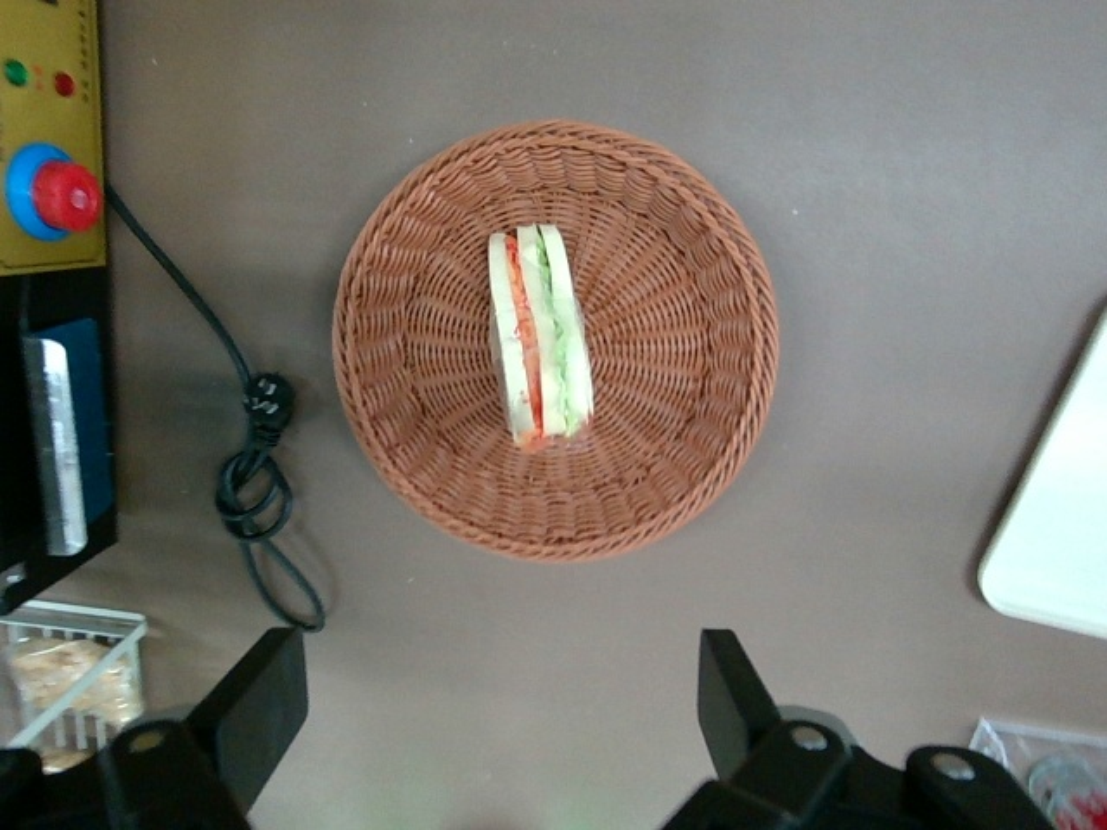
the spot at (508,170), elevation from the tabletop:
0.035 metres
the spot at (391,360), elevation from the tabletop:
0.024 metres
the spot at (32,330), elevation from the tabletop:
0.088 metres
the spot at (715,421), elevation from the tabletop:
0.035 metres
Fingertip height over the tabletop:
0.349 metres
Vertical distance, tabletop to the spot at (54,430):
0.102 metres
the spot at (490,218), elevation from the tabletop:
0.015 metres
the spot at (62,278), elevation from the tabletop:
0.058 metres
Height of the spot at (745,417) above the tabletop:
0.061 metres
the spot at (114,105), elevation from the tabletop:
0.000 metres
